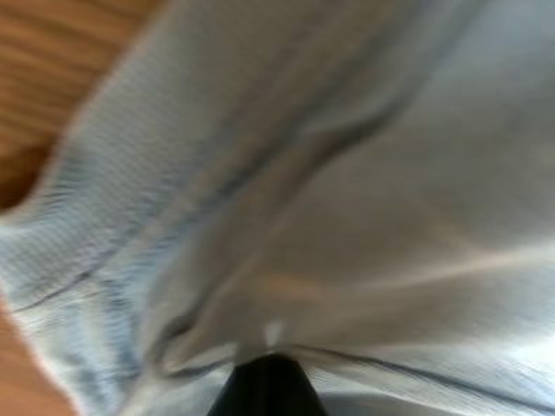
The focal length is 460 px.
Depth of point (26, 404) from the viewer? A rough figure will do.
About 12cm.
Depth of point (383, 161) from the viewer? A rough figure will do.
About 7cm.
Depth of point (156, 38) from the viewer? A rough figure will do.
About 6cm.
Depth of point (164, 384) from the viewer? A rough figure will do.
About 10cm.
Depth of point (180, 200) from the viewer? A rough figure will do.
About 8cm.
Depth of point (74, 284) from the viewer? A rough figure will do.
About 9cm.
